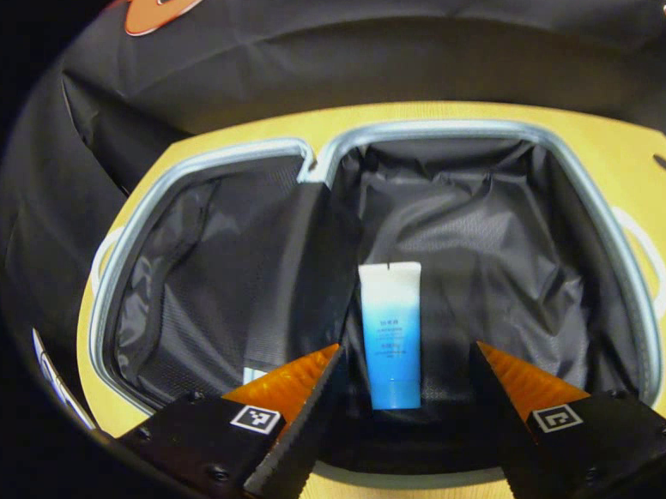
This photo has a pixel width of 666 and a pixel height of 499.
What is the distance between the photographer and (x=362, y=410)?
6.38 inches

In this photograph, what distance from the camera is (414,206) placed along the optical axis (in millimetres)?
243

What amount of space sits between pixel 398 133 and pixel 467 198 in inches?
3.88

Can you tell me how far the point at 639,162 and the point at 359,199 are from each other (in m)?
0.438

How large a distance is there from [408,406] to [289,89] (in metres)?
0.486

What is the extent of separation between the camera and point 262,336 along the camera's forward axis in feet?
0.488

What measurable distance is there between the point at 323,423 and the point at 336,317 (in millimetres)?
99

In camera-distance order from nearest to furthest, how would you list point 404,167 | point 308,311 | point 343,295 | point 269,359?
1. point 269,359
2. point 308,311
3. point 343,295
4. point 404,167

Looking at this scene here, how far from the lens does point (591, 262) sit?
12.8 cm

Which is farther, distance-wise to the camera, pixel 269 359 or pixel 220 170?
pixel 220 170

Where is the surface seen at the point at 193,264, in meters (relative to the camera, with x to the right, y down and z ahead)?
(-0.139, 0.017, 0.242)

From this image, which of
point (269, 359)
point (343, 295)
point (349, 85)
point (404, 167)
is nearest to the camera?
point (269, 359)

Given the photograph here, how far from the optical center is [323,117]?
39.7cm

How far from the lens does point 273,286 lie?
0.165m

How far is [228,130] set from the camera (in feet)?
1.531

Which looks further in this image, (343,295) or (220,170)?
(220,170)

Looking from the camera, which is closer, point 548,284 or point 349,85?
point 548,284

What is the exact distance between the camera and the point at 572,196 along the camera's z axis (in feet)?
0.491

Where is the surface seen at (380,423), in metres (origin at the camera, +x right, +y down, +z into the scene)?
(0.021, 0.136, 0.150)

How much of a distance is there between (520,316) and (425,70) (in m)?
0.391

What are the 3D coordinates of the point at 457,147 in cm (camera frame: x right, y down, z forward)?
(11.6, -11.5, 22.7)

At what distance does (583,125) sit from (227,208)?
533 millimetres

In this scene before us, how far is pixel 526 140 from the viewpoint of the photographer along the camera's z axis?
7.61 inches
